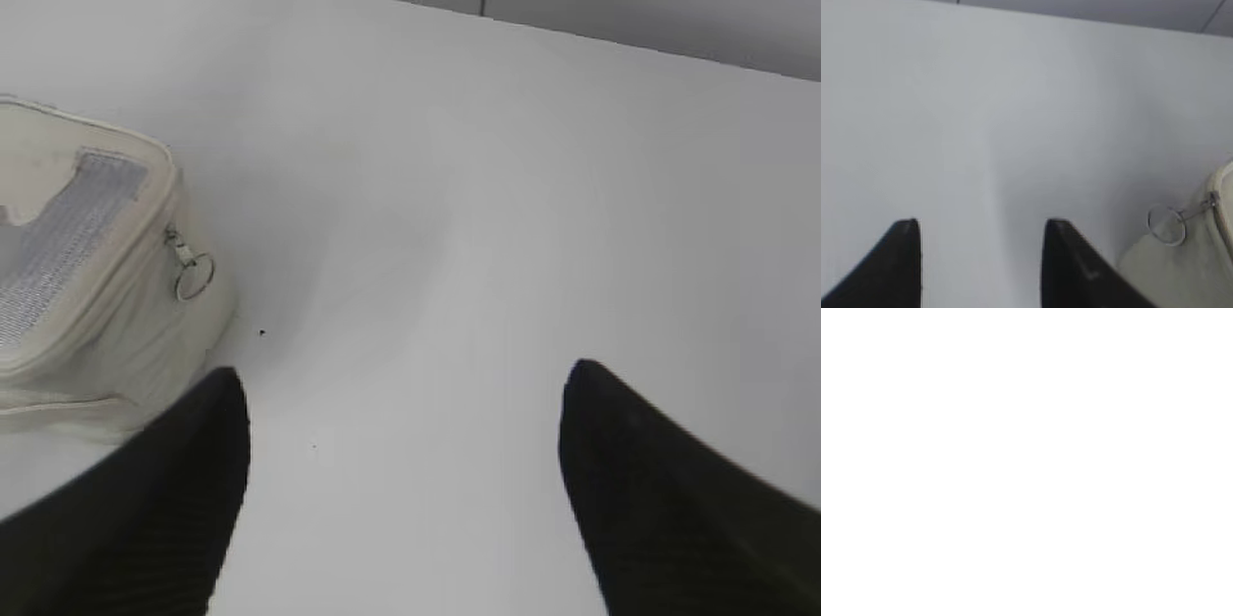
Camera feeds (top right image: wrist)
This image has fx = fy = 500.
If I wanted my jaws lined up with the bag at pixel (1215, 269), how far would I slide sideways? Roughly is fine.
Right 145 mm
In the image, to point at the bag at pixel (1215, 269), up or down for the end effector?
Down
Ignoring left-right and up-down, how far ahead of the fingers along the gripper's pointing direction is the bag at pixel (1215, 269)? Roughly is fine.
156 mm
